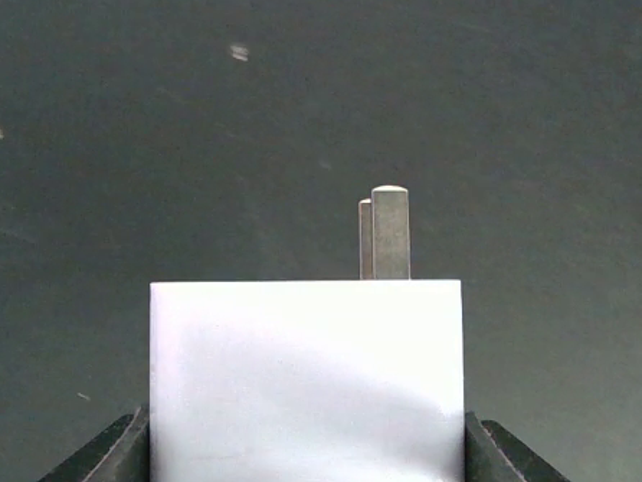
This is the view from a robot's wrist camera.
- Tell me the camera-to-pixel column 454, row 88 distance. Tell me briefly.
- 19.8 cm, roughly.
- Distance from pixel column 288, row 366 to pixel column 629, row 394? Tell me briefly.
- About 15.9 cm.
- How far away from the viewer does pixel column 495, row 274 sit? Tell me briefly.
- It's roughly 19.3 cm from the lens.
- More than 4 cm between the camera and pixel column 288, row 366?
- yes
